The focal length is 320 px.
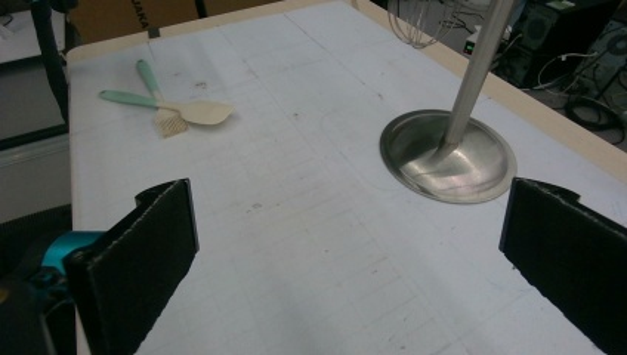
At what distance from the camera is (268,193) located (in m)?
0.327

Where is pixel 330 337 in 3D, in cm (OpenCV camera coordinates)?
(1.2, 11.9, 23.6)

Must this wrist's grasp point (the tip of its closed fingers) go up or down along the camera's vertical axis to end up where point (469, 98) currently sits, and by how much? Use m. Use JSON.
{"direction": "up", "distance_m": 0.080}

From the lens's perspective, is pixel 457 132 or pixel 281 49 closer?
pixel 457 132

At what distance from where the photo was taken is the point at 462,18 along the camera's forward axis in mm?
2015

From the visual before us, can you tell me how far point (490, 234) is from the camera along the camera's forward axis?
290 mm

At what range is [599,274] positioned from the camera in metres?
0.063

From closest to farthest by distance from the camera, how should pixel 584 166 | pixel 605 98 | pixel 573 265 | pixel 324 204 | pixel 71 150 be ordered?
1. pixel 573 265
2. pixel 324 204
3. pixel 584 166
4. pixel 71 150
5. pixel 605 98

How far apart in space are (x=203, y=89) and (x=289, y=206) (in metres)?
0.242

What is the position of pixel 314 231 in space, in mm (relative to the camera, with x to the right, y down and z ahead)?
(0, 50, 296)

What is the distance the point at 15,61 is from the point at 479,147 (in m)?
2.168

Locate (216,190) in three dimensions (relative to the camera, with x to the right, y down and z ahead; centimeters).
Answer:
(-10.0, 1.4, 33.1)

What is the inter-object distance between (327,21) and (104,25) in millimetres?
1608

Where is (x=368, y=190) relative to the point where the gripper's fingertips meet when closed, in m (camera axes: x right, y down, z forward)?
(0.047, 0.007, 0.215)

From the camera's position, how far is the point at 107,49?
571 mm

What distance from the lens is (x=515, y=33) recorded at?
145.3 centimetres

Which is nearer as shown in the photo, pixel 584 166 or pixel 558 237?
pixel 558 237

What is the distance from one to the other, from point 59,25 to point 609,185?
2.445 meters

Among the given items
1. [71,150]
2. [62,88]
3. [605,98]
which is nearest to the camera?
[71,150]

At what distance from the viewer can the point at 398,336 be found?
0.236m

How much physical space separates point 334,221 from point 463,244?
0.116m

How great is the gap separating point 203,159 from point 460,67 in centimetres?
39.4

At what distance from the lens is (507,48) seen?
150.9cm

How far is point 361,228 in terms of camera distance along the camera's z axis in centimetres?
29.8

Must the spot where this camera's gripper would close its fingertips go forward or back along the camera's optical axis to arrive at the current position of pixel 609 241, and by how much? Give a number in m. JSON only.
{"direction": "back", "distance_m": 0.051}

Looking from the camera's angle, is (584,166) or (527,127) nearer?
(584,166)

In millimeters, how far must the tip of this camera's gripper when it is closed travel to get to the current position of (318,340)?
167
